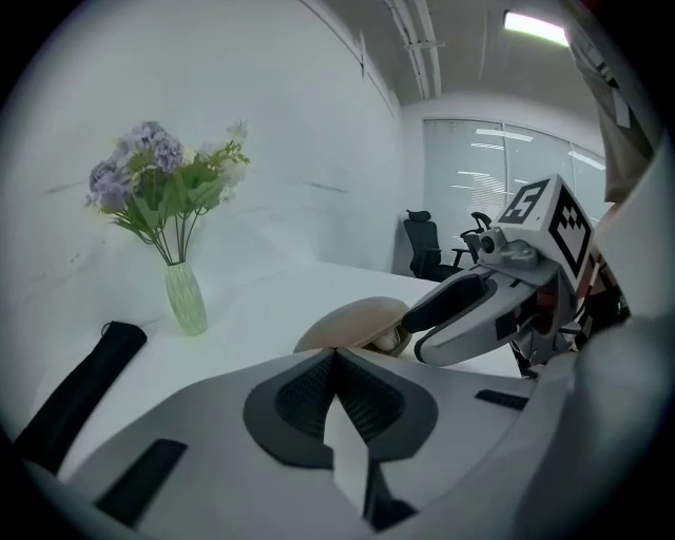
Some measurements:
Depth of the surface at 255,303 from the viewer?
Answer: Approx. 0.328 metres
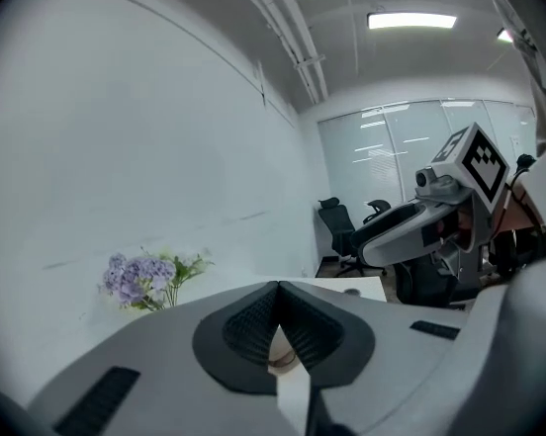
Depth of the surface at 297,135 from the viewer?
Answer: Approx. 1.955 metres
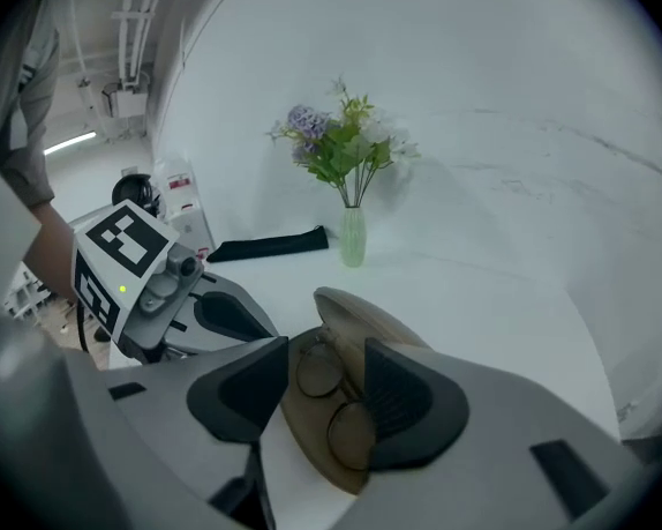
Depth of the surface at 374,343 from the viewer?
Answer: Approx. 0.089 metres
